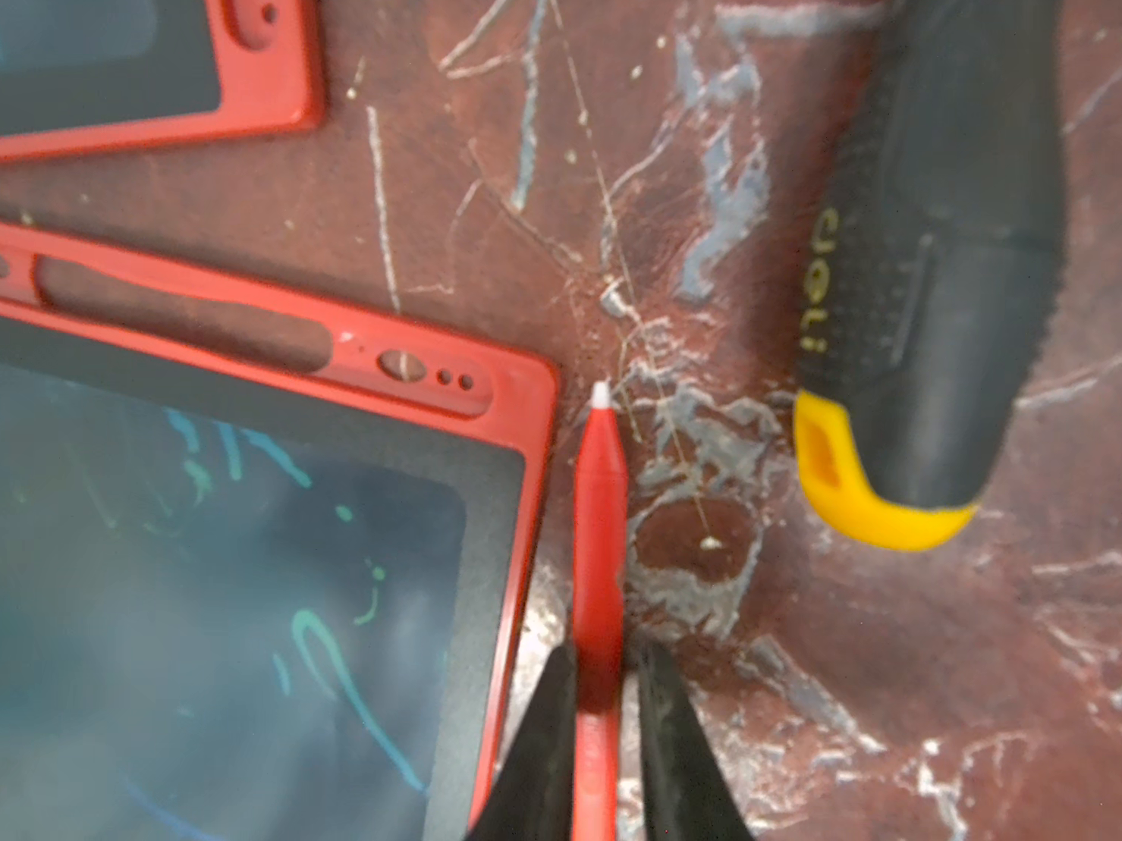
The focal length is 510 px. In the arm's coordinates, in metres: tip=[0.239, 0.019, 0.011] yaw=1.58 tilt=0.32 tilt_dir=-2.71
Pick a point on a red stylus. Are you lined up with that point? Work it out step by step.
Red stylus: at (598, 560)
Where the gripper would land: (607, 672)
Offset right in the picture ~ -0.002 m
Offset up in the picture ~ 0.023 m
Picture right, in the arm's axes = (cos(yaw), sin(yaw)) = (cos(1.58), sin(1.58)) = (-0.009, 1.000)
Picture up, in the arm's axes = (-sin(yaw), cos(yaw)) = (-1.000, -0.009)
Move = offset right * picture right + offset up * picture up = -0.002 * (-0.009, 1.000) + 0.023 * (-1.000, -0.009) = (-0.023, -0.002) m
Goal = tip + move = (0.239, 0.019) + (-0.023, -0.002) = (0.216, 0.017) m
Length of the move = sqrt((-0.023)**2 + (-0.002)**2) = 0.023 m
Lined up (within 0.02 m)? 0.023 >= 0.02, so no
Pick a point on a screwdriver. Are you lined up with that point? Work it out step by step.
Screwdriver: at (932, 278)
Where the gripper would land: (607, 672)
Offset right in the picture ~ 0.037 m
Offset up in the picture ~ 0.068 m
Picture right, in the arm's axes = (cos(yaw), sin(yaw)) = (cos(1.58), sin(1.58)) = (-0.009, 1.000)
Picture up, in the arm's axes = (-sin(yaw), cos(yaw)) = (-1.000, -0.009)
Move = offset right * picture right + offset up * picture up = 0.037 * (-0.009, 1.000) + 0.068 * (-1.000, -0.009) = (-0.068, 0.036) m
Goal = tip + move = (0.239, 0.019) + (-0.068, 0.036) = (0.171, 0.055) m
Length of the move = sqrt((-0.068)**2 + 0.036**2) = 0.077 m
Lined up (within 0.02 m)? 0.077 >= 0.02, so no
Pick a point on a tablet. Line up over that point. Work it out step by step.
Tablet: at (209, 553)
Where the gripper would land: (607, 672)
Offset right in the picture ~ -0.080 m
Offset up in the picture ~ 0.017 m
Picture right, in the arm's axes = (cos(yaw), sin(yaw)) = (cos(1.58), sin(1.58)) = (-0.009, 1.000)
Picture up, in the arm's axes = (-sin(yaw), cos(yaw)) = (-1.000, -0.009)
Move = offset right * picture right + offset up * picture up = -0.080 * (-0.009, 1.000) + 0.017 * (-1.000, -0.009) = (-0.016, -0.080) m
Goal = tip + move = (0.239, 0.019) + (-0.016, -0.080) = (0.223, -0.061) m
Length of the move = sqrt((-0.016)**2 + (-0.080)**2) = 0.082 m
Lined up before moving (within 0.02 m)? 0.082 >= 0.02, so no
